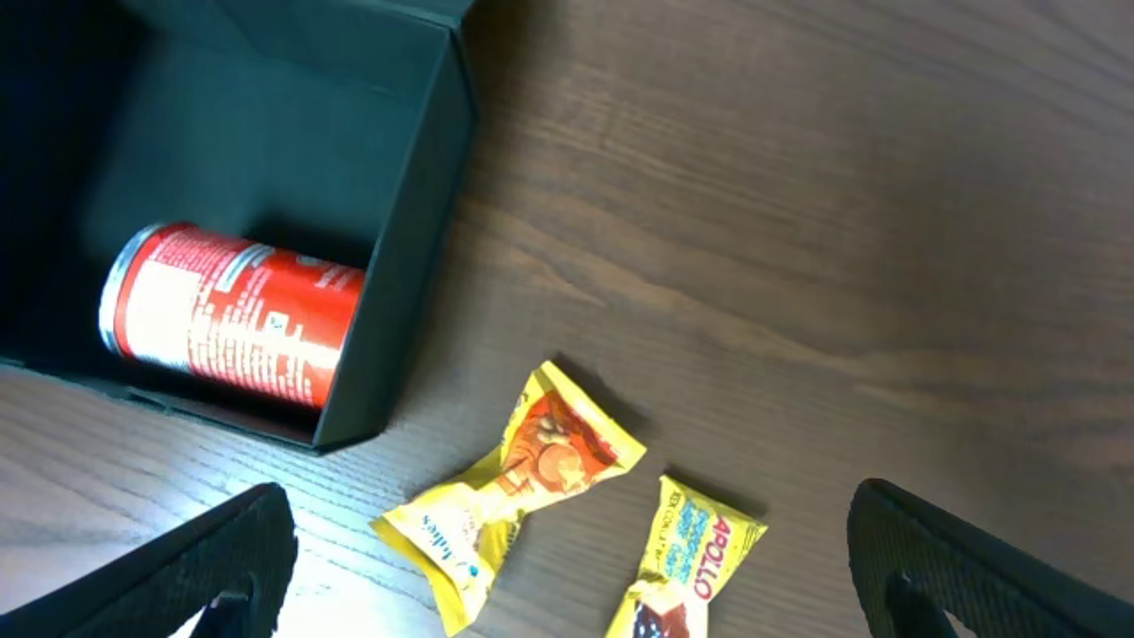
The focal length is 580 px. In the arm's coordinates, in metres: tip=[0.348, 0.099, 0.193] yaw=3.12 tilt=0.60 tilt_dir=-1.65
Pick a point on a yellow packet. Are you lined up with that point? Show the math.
Yellow packet: at (564, 449)
Spot straight below the gripper: (548, 456)
Gap right in the picture ≈ 0.008 m
Gap up in the picture ≈ 0.003 m
Picture right, in the arm's axes = (cos(yaw), sin(yaw)) = (cos(3.12), sin(3.12)) = (-1.000, 0.022)
Picture up, in the arm's axes = (-sin(yaw), cos(yaw)) = (-0.022, -1.000)
Move = gap right × picture right + gap up × picture up = 0.008 × (-1.000, 0.022) + 0.003 × (-0.022, -1.000) = (-0.008, -0.003) m
Goal = tip + move = (0.348, 0.099) + (-0.008, -0.003) = (0.340, 0.096) m
Distance to move = √((-0.008)² + (-0.003)²) = 0.009 m
Lined up (within 0.02 m)? 0.009 < 0.02, so yes
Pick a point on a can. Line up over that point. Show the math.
Can: at (225, 309)
Spot straight below the gripper: (548, 456)
Gap right in the picture ≈ -0.130 m
Gap up in the picture ≈ 0.058 m
Picture right, in the arm's axes = (cos(yaw), sin(yaw)) = (cos(3.12), sin(3.12)) = (-1.000, 0.022)
Picture up, in the arm's axes = (-sin(yaw), cos(yaw)) = (-0.022, -1.000)
Move = gap right × picture right + gap up × picture up = -0.130 × (-1.000, 0.022) + 0.058 × (-0.022, -1.000) = (0.129, -0.061) m
Goal = tip + move = (0.348, 0.099) + (0.129, -0.061) = (0.477, 0.038) m
Distance to move = √(0.129² + (-0.061)²) = 0.143 m
Lined up before the move (within 0.02 m)? 0.143 ≥ 0.02, so no
